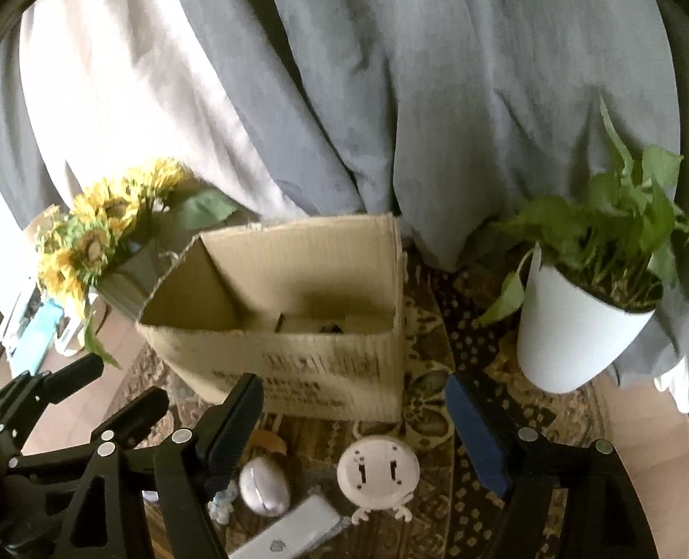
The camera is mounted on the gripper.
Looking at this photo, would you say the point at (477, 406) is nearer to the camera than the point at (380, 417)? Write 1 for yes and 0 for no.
1
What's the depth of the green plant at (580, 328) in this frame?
17.2 cm.
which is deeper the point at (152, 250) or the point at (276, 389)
The point at (152, 250).
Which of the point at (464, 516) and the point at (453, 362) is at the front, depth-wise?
The point at (464, 516).
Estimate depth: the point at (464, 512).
18.0 cm.
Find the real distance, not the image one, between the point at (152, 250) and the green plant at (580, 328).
48.1 cm.
